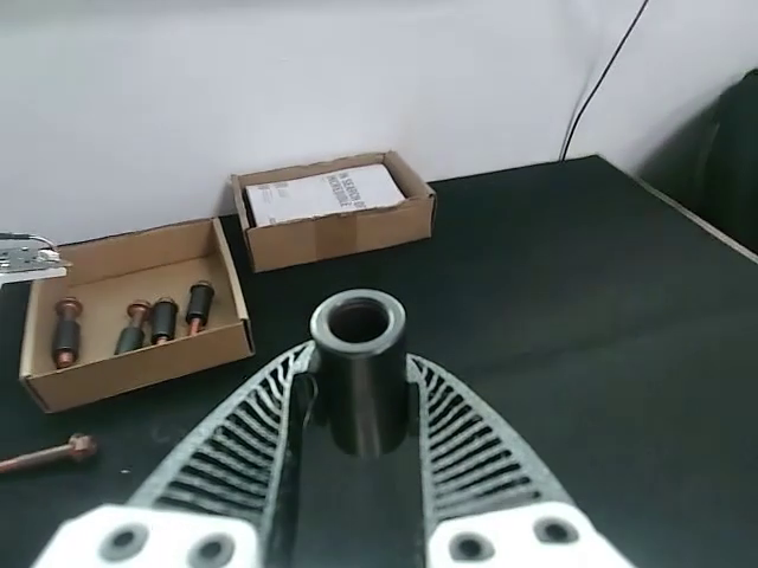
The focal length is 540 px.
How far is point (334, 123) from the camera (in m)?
0.58
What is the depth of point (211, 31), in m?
0.49
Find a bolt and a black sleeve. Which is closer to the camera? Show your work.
Bolt: pixel (47, 456), depth ≈ 35.6 cm
Black sleeve: pixel (360, 380), depth ≈ 11.4 cm
Compare the depths: 11.4 < 35.6
Closer: black sleeve
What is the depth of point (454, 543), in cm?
7.6
